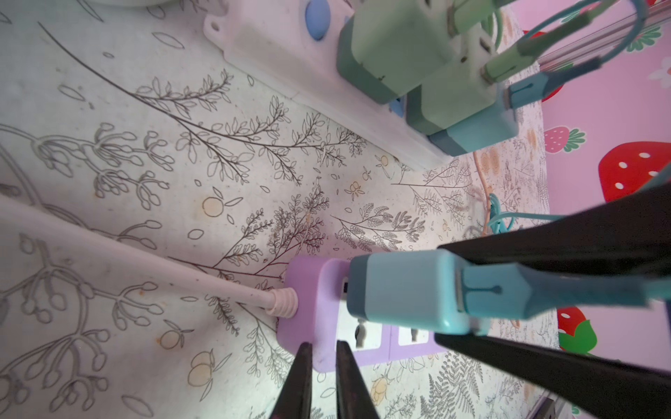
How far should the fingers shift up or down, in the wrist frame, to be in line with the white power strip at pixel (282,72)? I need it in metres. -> 0.096 meters up
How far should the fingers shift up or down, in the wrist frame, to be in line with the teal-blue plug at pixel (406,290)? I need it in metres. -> 0.031 meters up
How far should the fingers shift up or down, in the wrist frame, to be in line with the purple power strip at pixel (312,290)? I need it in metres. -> 0.016 meters up
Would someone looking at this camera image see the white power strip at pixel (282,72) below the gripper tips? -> no
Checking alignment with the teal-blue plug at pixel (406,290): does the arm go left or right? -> right
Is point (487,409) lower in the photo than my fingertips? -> yes
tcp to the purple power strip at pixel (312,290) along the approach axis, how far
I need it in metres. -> 0.014 meters
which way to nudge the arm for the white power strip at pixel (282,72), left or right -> left
